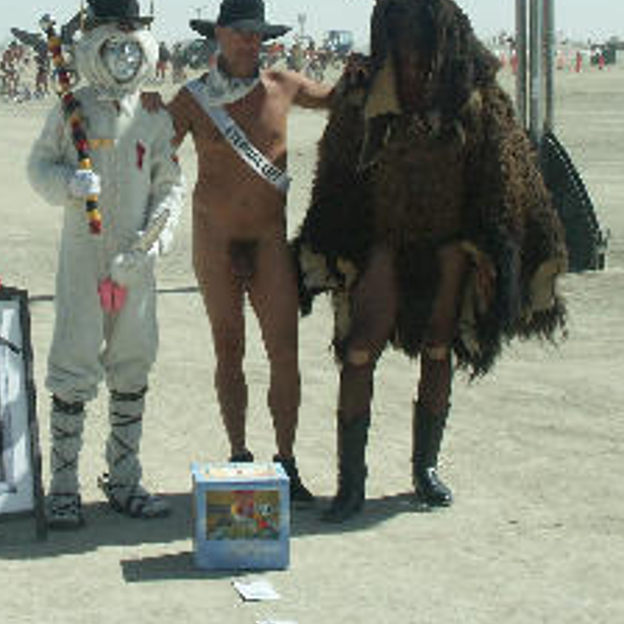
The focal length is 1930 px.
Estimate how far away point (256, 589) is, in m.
5.80
